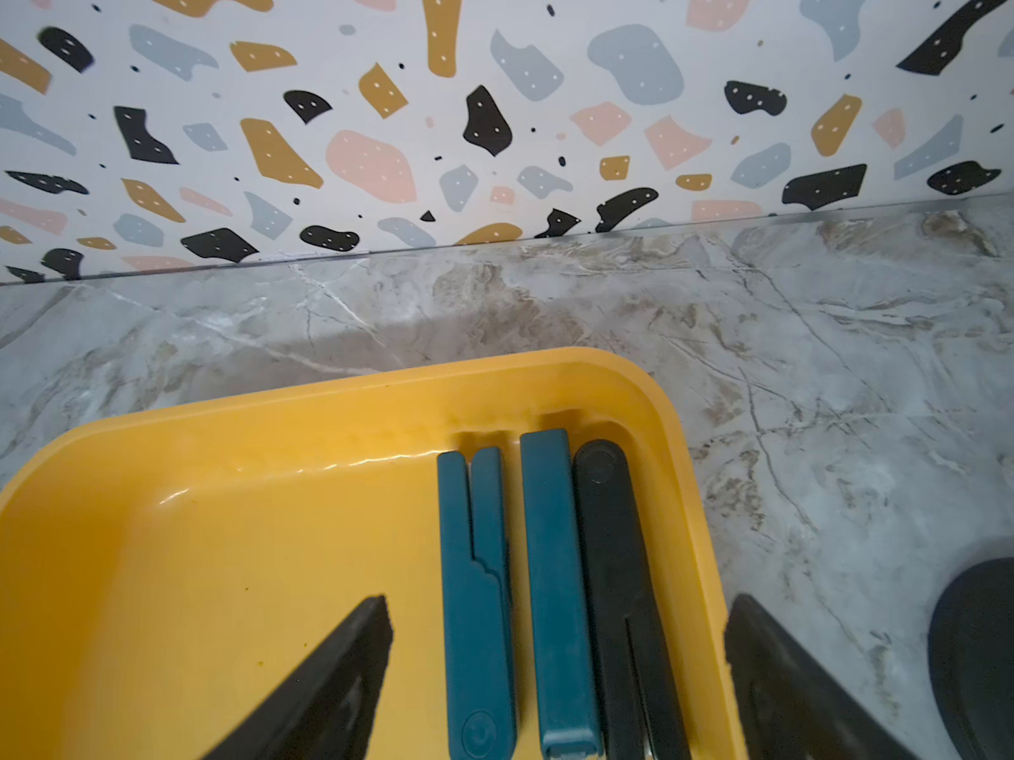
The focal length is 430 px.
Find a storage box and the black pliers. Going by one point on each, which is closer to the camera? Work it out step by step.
Storage box: at (158, 525), depth ≈ 27.7 cm
Black pliers: at (612, 558), depth ≈ 21.7 cm
Comparison: 21.7 < 27.7
Closer to the camera: black pliers
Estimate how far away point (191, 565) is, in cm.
26.4
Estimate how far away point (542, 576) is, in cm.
21.3
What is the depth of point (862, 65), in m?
0.249
